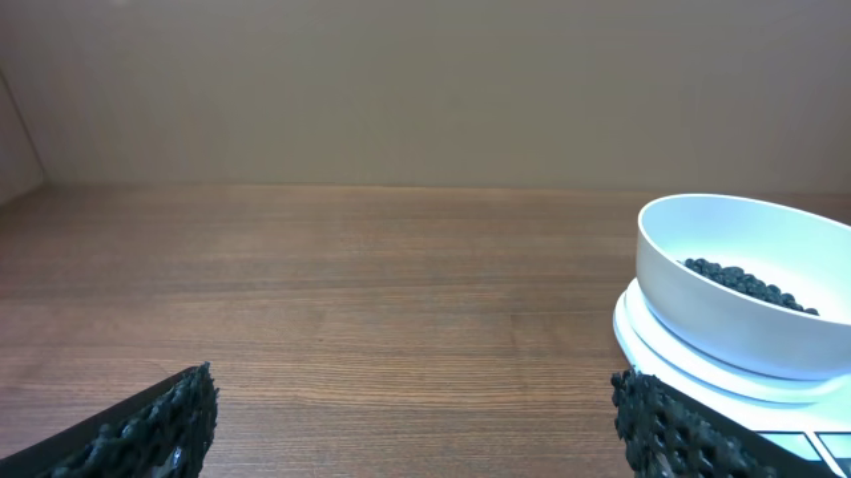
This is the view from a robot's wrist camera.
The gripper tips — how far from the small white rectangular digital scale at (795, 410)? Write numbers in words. two hundred ninety-seven millimetres
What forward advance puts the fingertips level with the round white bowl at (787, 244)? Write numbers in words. two hundred thirty-six millimetres
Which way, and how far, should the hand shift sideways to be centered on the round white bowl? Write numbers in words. right: two hundred ninety millimetres
